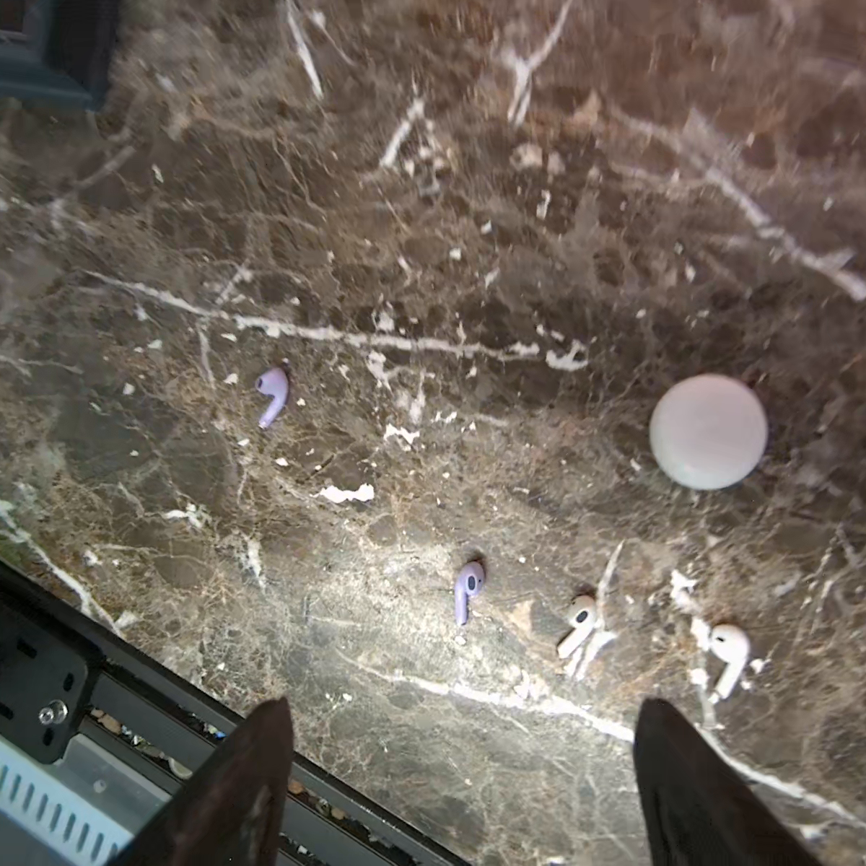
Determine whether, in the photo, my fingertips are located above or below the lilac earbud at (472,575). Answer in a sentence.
In the photo, the fingertips are below the lilac earbud at (472,575).
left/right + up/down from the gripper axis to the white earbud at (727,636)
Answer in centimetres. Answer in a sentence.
In the gripper's own frame, pointing the fingers straight at the white earbud at (727,636) calls for a shift of 12.6 cm to the right and 9.0 cm down.
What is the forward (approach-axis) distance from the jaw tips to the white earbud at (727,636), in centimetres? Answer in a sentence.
The along-axis distance from the fingertips to the white earbud at (727,636) works out to 10.7 cm.
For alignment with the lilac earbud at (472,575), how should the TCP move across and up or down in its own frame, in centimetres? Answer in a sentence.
In the gripper's own frame, pointing the fingers straight at the lilac earbud at (472,575) calls for a shift of 0.5 cm to the right and 7.9 cm down.
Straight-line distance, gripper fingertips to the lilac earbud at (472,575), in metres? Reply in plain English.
Straight-line range from the fingertips to the lilac earbud at (472,575): 0.155 m.
